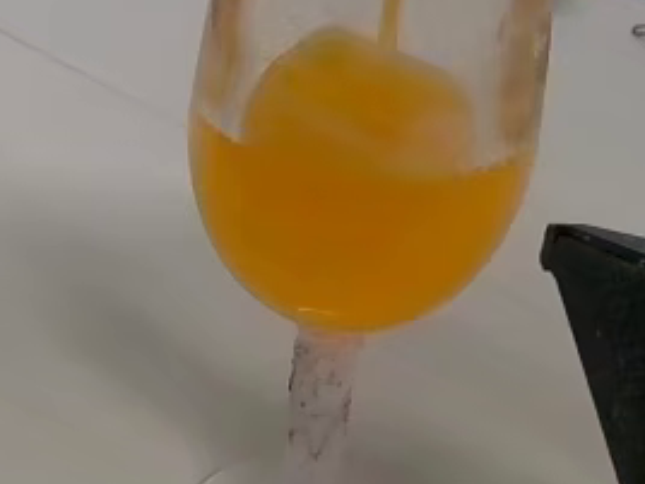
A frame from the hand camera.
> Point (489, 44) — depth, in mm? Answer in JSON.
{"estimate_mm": 186}
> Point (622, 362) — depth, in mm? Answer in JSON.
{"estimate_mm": 97}
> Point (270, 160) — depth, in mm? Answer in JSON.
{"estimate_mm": 190}
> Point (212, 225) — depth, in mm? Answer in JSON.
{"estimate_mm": 214}
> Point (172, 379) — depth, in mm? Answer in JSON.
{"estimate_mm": 316}
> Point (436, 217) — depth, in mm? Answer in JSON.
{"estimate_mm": 196}
